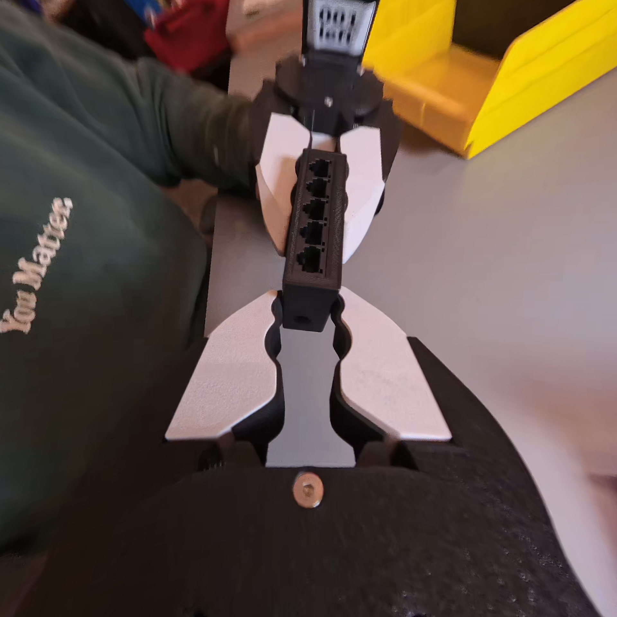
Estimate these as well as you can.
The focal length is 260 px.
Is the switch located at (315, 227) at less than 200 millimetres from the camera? Yes.
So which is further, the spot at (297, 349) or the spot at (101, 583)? spot at (297, 349)
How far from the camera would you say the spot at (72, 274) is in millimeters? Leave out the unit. 209
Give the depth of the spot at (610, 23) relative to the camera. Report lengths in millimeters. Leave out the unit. 217
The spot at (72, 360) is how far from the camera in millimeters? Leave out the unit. 195
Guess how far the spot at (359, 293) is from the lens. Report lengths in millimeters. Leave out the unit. 252
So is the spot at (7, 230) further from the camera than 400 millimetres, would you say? No.
